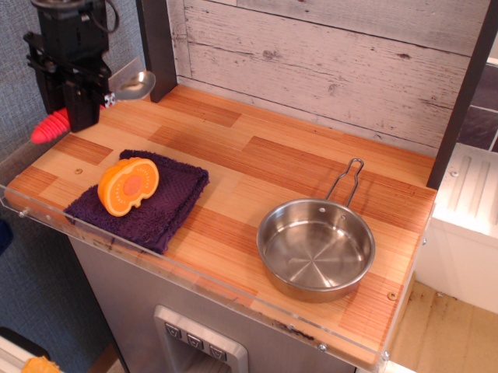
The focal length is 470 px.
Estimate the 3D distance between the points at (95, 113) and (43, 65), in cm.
5.6
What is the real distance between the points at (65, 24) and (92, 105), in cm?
7.3
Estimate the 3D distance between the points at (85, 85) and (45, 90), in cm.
4.8
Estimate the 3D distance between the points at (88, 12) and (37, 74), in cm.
7.4
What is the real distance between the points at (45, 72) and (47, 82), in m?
0.009
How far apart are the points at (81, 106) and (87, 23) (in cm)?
6.6
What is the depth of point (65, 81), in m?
0.40
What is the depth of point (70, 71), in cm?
40.3
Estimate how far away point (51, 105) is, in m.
0.42
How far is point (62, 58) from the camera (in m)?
0.38
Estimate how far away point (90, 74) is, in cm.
36.9
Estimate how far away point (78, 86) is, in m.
0.38
